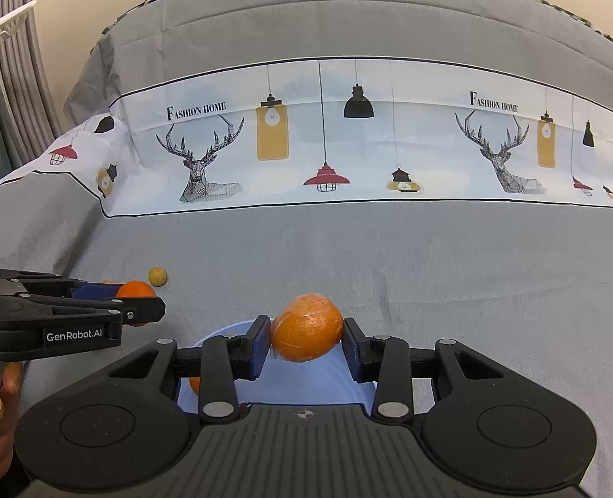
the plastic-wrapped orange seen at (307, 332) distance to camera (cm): 12.8
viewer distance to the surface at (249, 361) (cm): 9.4
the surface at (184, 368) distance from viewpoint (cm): 8.2
